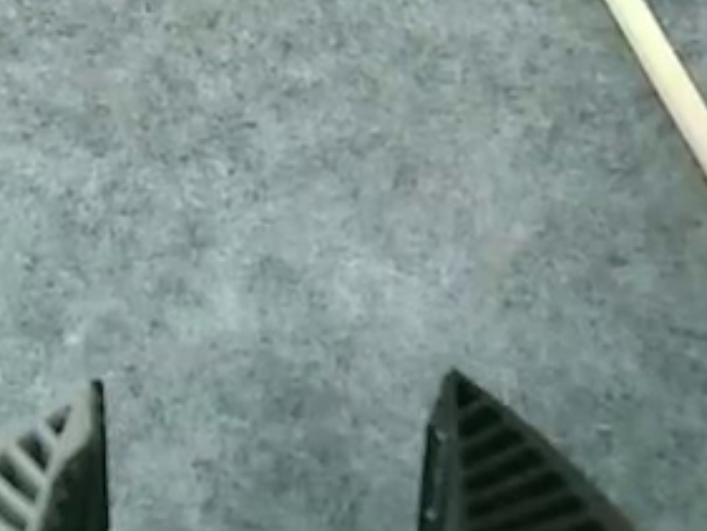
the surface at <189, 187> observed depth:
20.0cm
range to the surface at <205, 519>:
18.1cm
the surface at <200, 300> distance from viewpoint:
19.3cm
